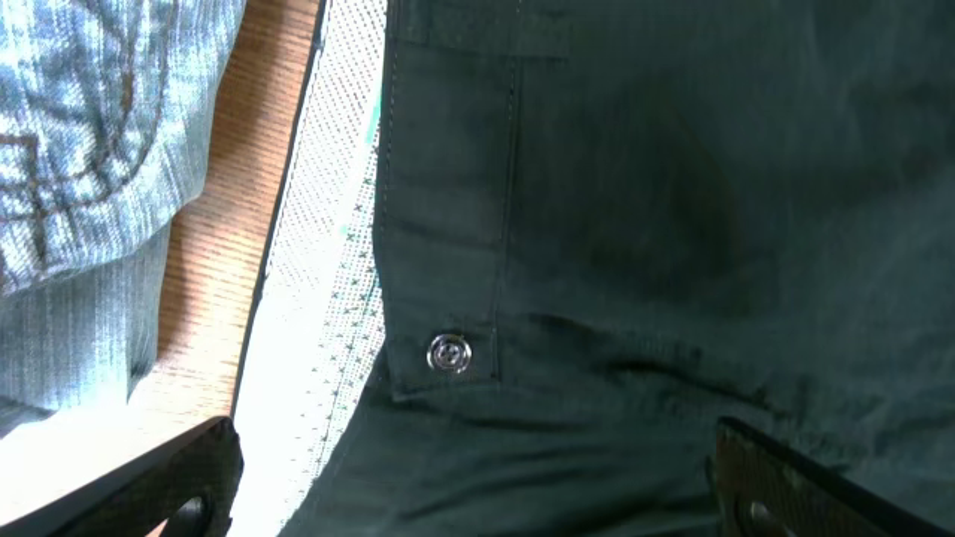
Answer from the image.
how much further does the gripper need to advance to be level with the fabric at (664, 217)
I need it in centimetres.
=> 9.5
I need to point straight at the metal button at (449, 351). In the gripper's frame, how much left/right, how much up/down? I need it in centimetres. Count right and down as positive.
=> [-0.9, 2.9]
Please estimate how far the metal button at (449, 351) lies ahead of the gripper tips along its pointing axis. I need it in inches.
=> 2.8
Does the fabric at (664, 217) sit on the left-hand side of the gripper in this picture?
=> Nope
